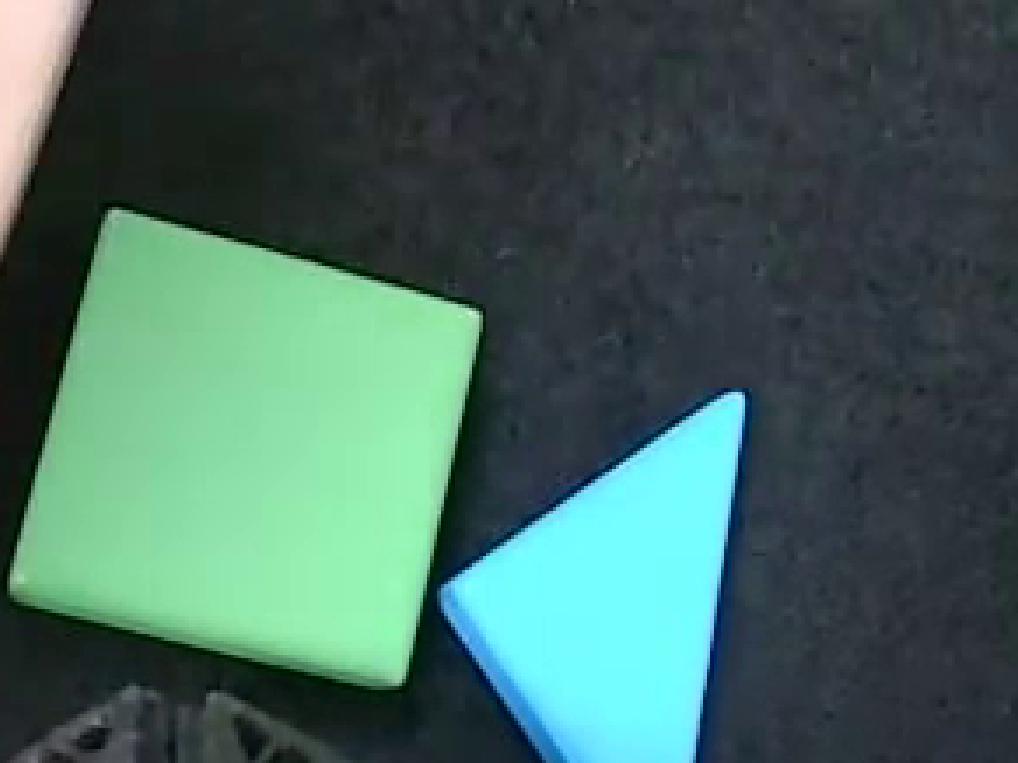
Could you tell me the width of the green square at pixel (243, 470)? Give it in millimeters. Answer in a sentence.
Measured across, the green square at pixel (243, 470) comes to 36 mm.
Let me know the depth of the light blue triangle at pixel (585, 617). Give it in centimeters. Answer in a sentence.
The camera sees the light blue triangle at pixel (585, 617) at a depth of 14.9 cm.
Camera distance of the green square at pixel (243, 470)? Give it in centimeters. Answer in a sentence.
The distance between the lens and the green square at pixel (243, 470) is 14.4 cm.
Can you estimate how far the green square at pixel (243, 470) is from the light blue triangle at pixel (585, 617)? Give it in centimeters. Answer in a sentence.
Going straight from the light blue triangle at pixel (585, 617) to the green square at pixel (243, 470) covers 3.5 cm.
